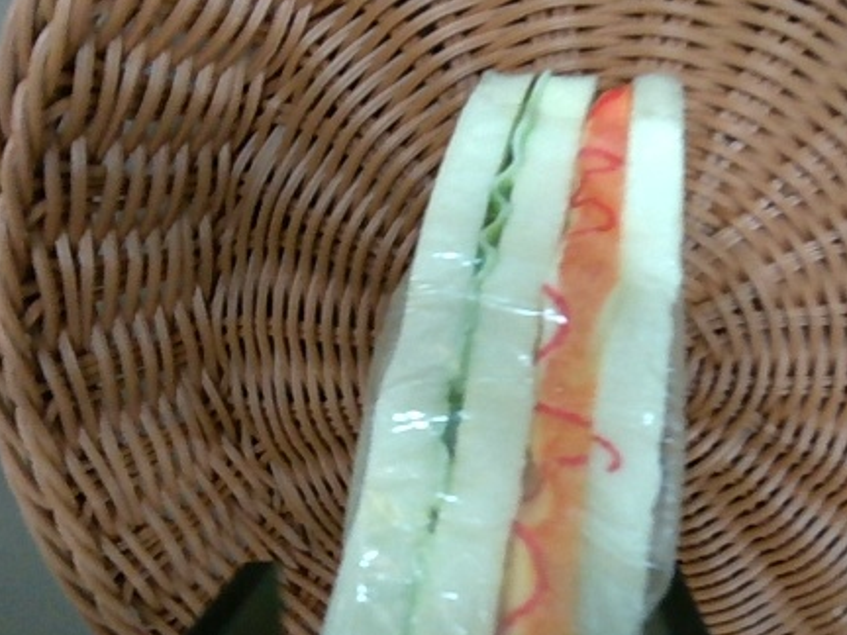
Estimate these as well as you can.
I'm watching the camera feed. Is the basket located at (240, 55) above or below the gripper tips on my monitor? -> above
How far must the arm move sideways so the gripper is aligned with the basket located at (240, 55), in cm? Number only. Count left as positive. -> 5
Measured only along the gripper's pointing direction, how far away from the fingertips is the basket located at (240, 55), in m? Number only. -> 0.04
